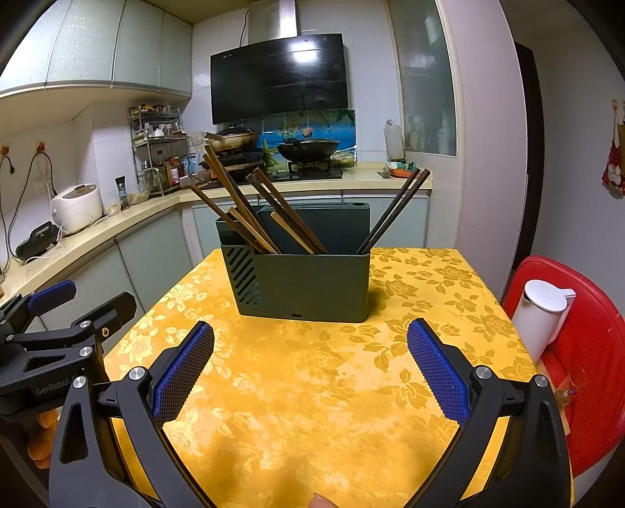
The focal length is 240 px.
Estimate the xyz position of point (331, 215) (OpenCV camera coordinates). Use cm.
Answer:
(2.9, -5.7, 32.7)

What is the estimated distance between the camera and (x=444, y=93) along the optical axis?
62.2 cm

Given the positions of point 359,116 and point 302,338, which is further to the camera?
point 359,116

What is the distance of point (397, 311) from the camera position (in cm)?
36.3

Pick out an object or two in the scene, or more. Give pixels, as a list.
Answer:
- red stool (586, 352)
- white jug (543, 316)

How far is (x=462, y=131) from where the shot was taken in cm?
56.7

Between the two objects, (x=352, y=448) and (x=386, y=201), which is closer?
(x=352, y=448)

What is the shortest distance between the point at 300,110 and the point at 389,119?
0.549 meters

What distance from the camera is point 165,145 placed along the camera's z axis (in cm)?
128.4

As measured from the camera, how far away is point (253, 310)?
1.229ft

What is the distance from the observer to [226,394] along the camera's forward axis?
0.241 m

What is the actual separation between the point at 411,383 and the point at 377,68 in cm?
162.7

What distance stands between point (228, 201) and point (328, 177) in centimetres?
47.5

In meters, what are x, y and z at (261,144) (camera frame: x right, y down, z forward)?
(-0.323, -0.737, 1.439)

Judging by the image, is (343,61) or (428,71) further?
(343,61)

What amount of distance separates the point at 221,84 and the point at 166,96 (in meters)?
0.376

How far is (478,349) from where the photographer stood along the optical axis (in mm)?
258

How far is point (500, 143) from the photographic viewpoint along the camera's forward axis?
548 mm
